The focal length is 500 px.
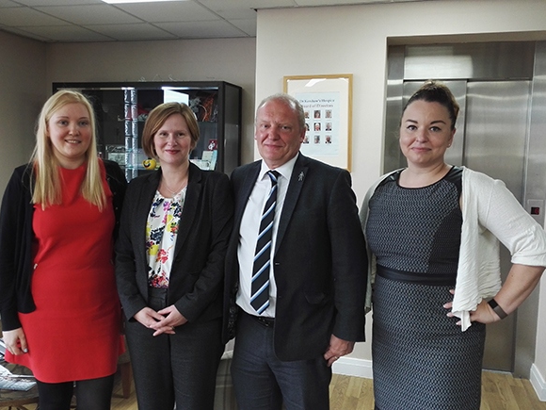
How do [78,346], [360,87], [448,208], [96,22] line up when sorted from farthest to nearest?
1. [96,22]
2. [360,87]
3. [78,346]
4. [448,208]

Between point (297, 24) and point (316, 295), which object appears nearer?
point (316, 295)

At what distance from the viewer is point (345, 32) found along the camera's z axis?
333 cm

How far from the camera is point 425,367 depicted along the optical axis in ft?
5.36

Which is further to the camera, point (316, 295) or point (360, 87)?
point (360, 87)

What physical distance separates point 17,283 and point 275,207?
1012mm

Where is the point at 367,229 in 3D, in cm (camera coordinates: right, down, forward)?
(34, 9, 180)

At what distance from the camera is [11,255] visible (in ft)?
6.18

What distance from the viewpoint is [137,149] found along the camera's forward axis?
457 centimetres

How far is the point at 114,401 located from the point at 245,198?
1900 mm

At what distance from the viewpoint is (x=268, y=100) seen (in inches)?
71.8

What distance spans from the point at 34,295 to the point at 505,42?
3212 millimetres

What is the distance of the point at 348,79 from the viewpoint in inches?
132

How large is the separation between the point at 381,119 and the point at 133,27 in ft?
7.27

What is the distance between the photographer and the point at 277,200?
1808 mm

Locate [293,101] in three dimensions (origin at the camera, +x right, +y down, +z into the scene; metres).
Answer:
(0.07, -0.38, 1.84)

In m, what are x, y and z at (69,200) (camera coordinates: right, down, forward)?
(-0.77, -0.02, 1.89)

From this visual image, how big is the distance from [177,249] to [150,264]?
133 millimetres

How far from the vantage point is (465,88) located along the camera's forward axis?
3.52 m

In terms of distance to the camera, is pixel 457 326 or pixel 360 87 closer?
pixel 457 326

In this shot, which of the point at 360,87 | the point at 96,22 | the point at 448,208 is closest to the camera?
the point at 448,208

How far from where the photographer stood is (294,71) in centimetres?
343

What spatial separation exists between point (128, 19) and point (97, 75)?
116 cm
